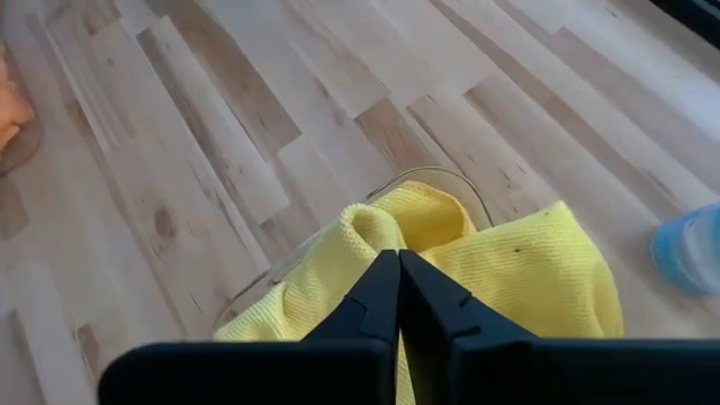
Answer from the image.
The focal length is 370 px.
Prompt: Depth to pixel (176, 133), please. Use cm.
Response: 36.4

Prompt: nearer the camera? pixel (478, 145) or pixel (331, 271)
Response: pixel (331, 271)

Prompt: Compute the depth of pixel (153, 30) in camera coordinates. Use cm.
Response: 40.9

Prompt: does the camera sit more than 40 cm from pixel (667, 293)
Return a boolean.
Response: False

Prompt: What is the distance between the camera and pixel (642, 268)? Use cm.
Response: 26.6

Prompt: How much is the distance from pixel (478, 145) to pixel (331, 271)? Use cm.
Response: 19.5

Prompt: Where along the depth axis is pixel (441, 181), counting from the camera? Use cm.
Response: 30.9

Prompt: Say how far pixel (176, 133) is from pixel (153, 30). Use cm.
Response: 14.2

